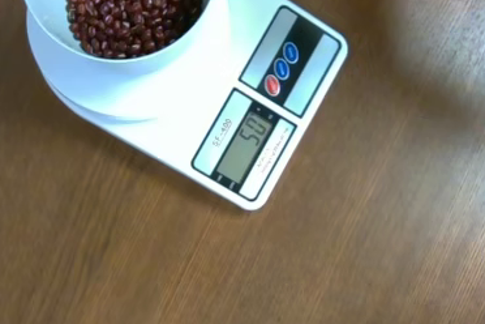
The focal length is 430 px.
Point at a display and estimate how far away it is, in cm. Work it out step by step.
Pixel: (250, 135)
Edges: (228, 177), (261, 117)
Apparent span = sqrt((261 - 228)**2 + (177 - 117)**2) = 68 px
Actual span ~ 5.1 cm
Distance from the camera = focal length * actual span / apparent span = 430 * 5.1 / 68 = 32.2 cm
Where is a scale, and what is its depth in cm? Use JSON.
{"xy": [217, 114], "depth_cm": 31.3}
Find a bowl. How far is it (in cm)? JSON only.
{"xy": [54, 22], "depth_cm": 27.0}
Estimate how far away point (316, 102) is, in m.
0.323
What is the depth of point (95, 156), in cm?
33.2
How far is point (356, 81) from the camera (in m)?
0.339
